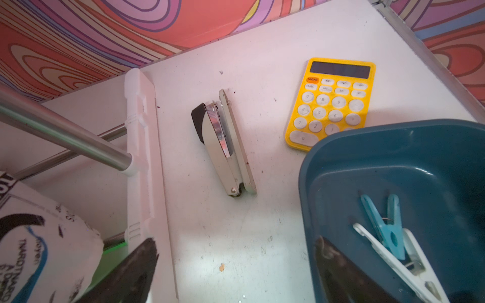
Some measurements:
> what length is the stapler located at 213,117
Judging from the image, the stapler located at 213,117 is about 139mm long.
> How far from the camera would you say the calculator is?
The calculator is at a depth of 225mm.
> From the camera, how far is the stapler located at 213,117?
The camera's distance to the stapler located at 213,117 comes out to 250mm.
